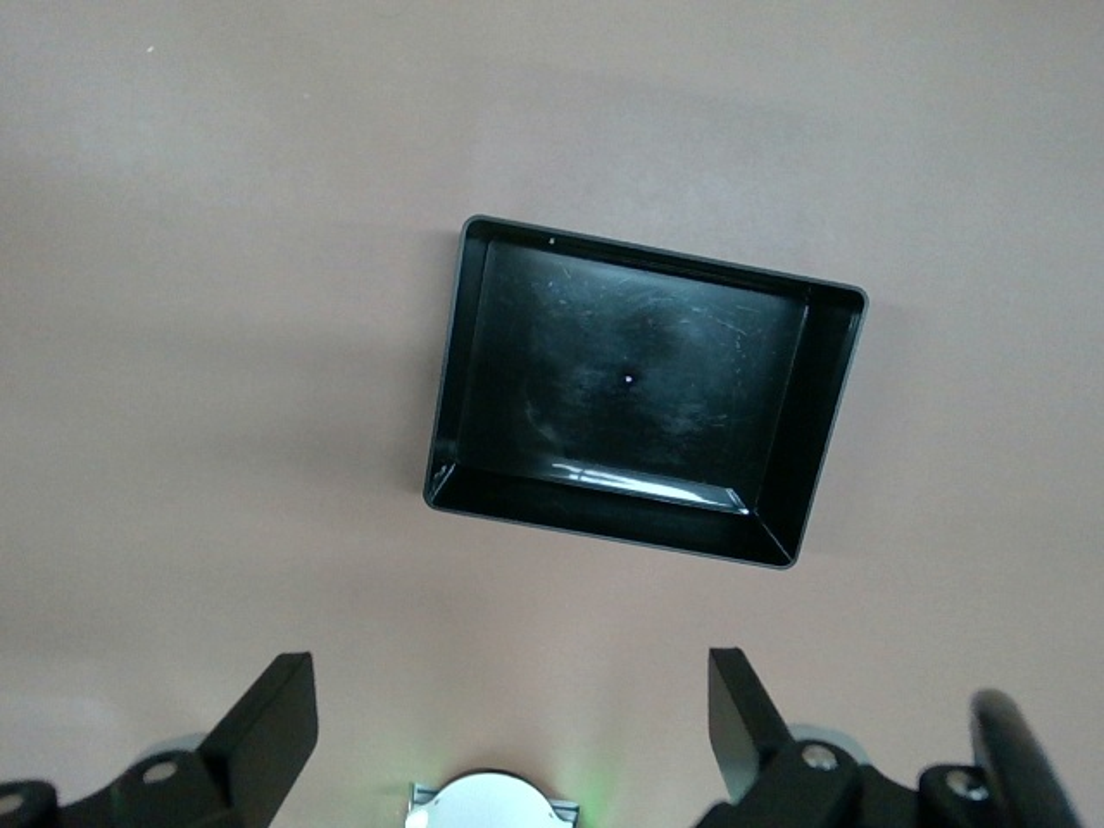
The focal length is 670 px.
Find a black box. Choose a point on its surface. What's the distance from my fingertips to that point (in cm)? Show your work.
Where the fingertips would meet: at (512, 659), depth: about 16.4 cm
Black box: at (640, 388), depth: about 63.4 cm
Ahead = object depth - fingertip depth = 63.4 - 16.4 = 47.0 cm
Right of the fingertips: about 9.1 cm
Down from the fingertips: about -8.6 cm
Straight-line distance = sqrt(ahead^2 + right^2 + down^2) = sqrt(47.0^2 + 9.1^2 + (-8.6)^2) = 48.6 cm
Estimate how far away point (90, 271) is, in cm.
61.3
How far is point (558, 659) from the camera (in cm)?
69.6
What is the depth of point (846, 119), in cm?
57.9
